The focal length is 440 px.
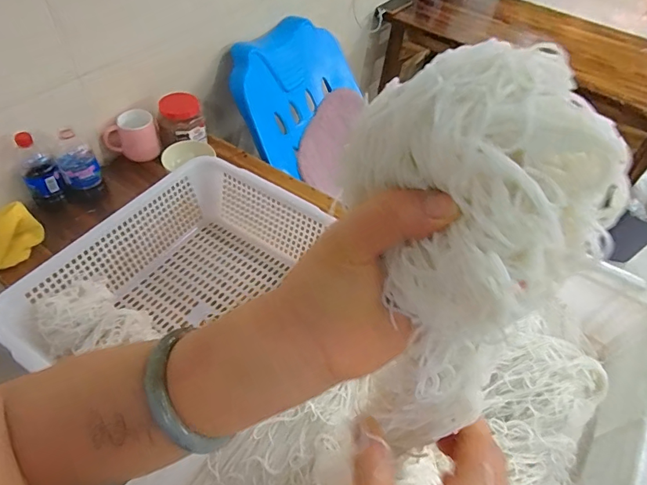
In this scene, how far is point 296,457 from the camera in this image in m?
0.541

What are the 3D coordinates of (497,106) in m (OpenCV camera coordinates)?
(0.065, -0.051, 0.167)

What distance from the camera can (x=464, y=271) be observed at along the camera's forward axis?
0.178m

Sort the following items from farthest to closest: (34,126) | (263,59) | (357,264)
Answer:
(263,59) > (34,126) > (357,264)

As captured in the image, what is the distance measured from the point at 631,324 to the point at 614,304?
0.047 metres

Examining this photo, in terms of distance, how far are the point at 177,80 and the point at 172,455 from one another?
1113 millimetres

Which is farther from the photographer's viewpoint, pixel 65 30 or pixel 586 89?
pixel 586 89

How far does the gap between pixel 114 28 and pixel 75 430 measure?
954mm

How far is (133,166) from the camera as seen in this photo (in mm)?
1037

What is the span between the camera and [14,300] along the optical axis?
0.629m

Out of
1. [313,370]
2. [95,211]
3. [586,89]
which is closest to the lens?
[313,370]

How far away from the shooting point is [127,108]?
3.275 ft

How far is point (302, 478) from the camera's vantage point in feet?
1.732

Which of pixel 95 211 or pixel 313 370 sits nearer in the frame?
pixel 313 370

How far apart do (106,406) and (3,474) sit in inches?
2.44

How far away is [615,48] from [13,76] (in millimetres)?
2020

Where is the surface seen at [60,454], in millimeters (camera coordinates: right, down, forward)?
(-147, 118, 234)

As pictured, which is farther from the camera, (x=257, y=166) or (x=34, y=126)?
(x=257, y=166)

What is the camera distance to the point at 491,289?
0.176 metres

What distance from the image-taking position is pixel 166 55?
108.2cm

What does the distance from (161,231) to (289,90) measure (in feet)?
2.124

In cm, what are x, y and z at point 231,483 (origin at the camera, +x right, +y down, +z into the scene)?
(-11.6, 30.1, 53.3)

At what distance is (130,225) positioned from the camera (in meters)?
0.766
